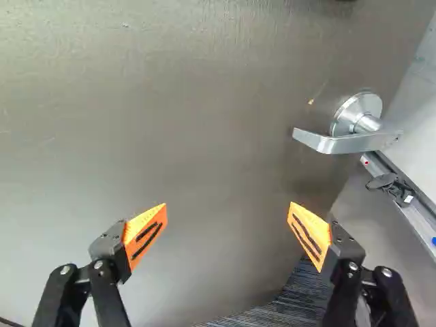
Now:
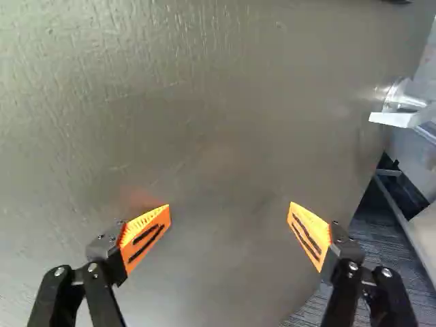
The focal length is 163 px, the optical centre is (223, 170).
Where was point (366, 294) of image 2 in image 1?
on the gripper
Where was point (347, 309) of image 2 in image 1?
on the gripper
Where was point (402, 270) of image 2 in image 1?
hidden
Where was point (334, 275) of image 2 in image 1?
on the gripper
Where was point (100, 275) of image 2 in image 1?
on the gripper
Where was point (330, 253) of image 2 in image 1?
on the gripper
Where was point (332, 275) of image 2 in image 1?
on the gripper
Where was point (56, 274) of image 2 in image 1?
on the gripper
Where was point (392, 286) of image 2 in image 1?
on the gripper
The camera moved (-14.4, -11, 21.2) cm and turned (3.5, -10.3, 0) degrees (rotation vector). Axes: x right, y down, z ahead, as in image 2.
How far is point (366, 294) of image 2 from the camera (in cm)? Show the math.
Same point in image 1: it moves with the camera, so can't triangulate
Estimated depth ~ 10.3 cm
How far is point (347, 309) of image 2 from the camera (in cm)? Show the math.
Same point in image 1: it moves with the camera, so can't triangulate
Estimated depth ~ 8.1 cm
